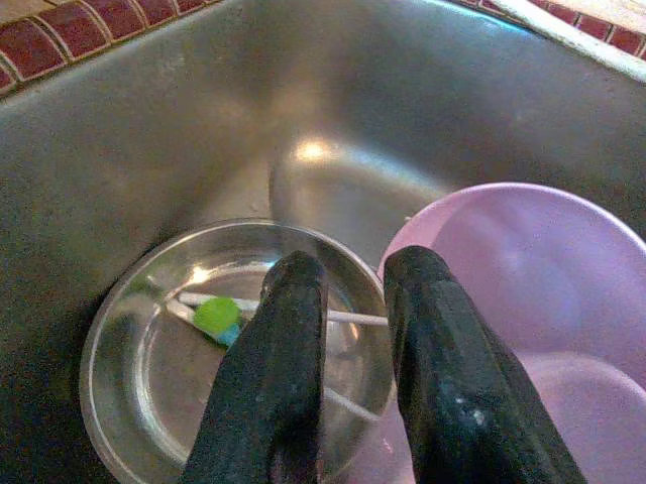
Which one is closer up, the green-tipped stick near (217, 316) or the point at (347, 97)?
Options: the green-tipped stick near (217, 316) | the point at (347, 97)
the green-tipped stick near (217, 316)
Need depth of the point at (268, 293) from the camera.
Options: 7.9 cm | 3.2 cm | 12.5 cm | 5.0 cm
7.9 cm
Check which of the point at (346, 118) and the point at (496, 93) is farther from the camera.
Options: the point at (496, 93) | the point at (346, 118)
the point at (346, 118)
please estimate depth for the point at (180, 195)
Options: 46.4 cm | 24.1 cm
24.1 cm
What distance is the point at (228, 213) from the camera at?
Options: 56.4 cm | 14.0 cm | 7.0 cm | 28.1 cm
28.1 cm
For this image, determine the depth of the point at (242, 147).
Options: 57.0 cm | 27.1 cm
27.1 cm
